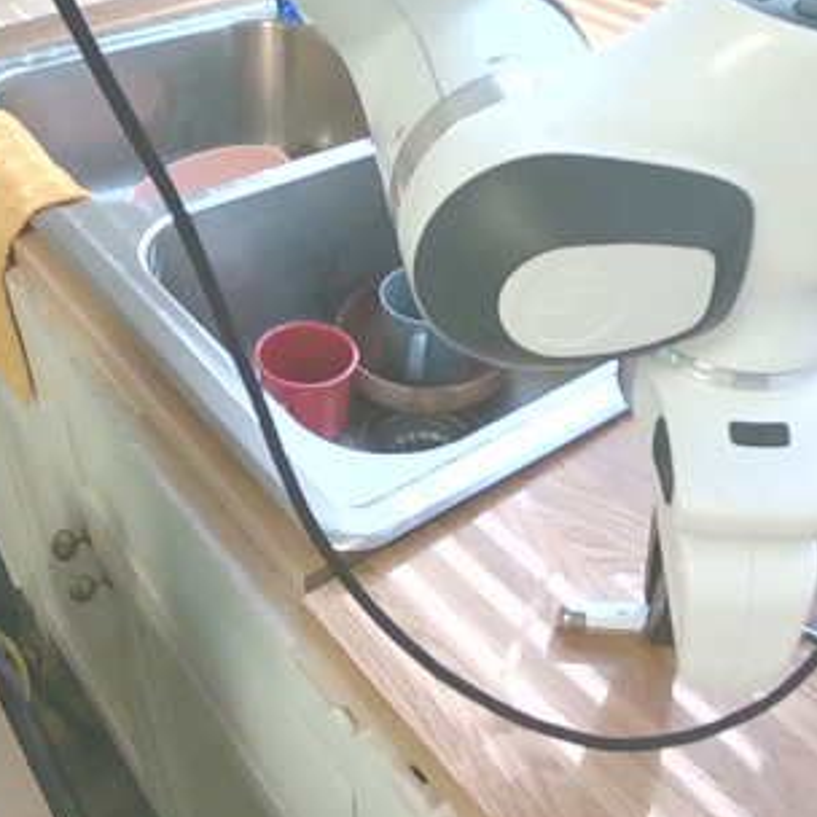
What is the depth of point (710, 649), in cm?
39.6
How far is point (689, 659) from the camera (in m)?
0.401
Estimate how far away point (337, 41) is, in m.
0.412
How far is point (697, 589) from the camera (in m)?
0.384
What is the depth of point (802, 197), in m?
0.338
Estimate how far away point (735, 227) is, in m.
0.330
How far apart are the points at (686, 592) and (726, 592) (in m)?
0.014
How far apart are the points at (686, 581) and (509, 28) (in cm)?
21.2
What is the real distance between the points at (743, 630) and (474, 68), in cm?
22.6
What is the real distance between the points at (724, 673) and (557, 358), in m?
0.152
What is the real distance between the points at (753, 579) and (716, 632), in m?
0.027
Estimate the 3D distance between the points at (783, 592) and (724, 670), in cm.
4.3
